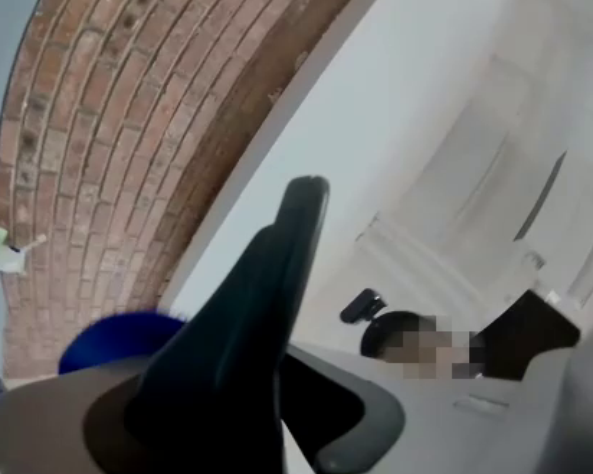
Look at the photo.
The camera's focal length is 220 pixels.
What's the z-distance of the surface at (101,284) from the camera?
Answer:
about 633mm
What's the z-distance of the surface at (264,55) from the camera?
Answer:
about 546mm
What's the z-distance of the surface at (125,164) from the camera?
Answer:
about 469mm
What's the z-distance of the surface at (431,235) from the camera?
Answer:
about 1680mm
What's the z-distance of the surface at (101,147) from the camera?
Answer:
about 390mm
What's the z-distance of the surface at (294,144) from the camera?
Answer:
about 684mm
